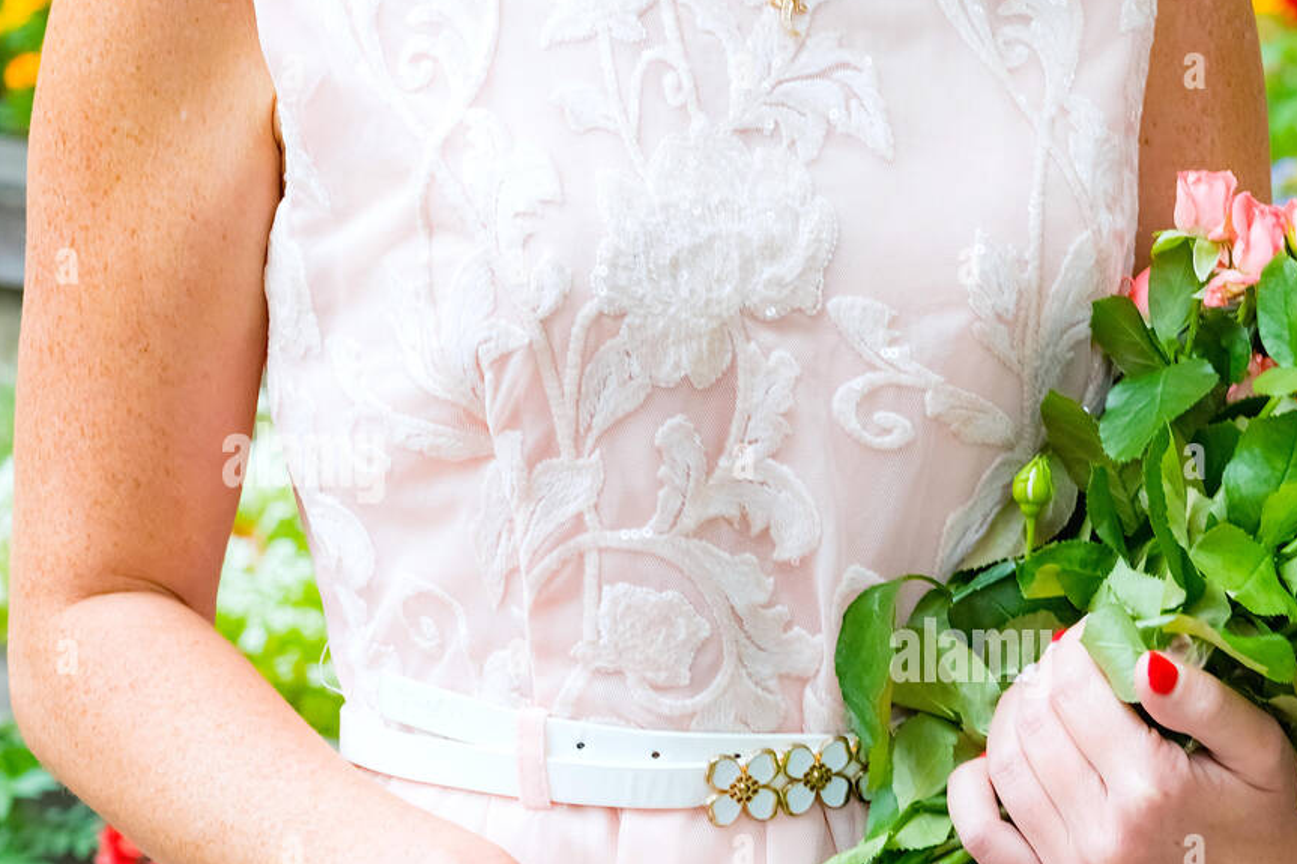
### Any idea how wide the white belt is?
3.0 centimeters.

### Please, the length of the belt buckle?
5.7 centimeters.

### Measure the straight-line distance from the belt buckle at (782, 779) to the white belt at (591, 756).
6.9 centimeters.

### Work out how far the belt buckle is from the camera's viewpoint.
105.8 centimeters.

